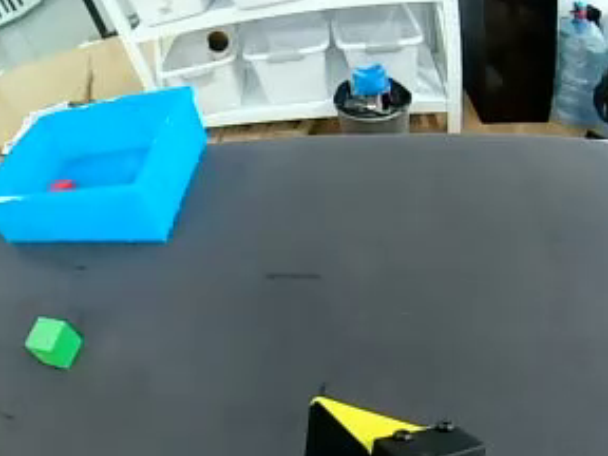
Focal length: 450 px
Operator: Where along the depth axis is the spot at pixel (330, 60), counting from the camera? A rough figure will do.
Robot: 153 cm
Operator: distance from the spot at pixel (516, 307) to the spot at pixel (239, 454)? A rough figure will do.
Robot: 22 cm
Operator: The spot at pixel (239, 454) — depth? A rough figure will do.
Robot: 26 cm
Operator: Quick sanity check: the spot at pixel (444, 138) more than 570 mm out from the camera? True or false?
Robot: false
